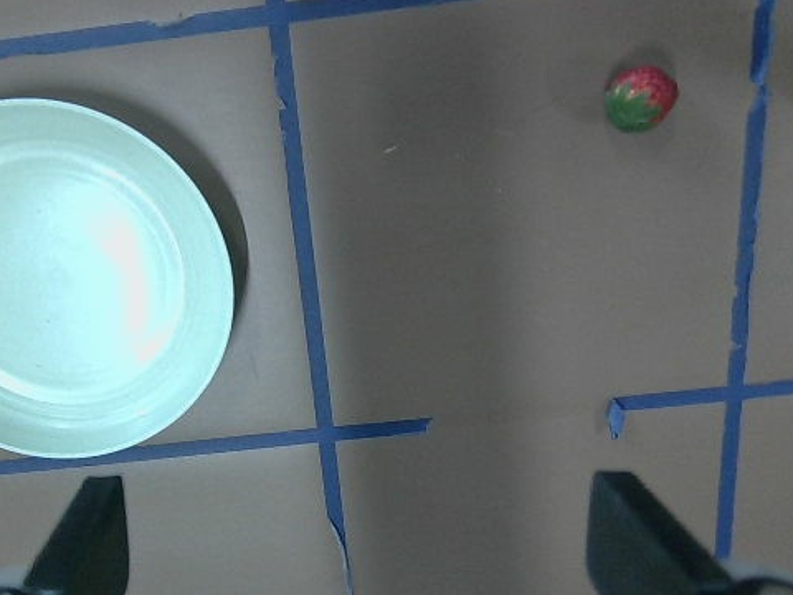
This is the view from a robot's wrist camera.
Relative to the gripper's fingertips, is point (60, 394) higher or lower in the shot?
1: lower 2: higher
2
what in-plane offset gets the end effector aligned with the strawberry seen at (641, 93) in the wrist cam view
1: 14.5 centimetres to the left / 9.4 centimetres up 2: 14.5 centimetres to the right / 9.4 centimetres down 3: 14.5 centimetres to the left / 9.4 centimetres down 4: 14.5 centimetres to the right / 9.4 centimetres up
4
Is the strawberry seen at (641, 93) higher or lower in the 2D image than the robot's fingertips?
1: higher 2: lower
1
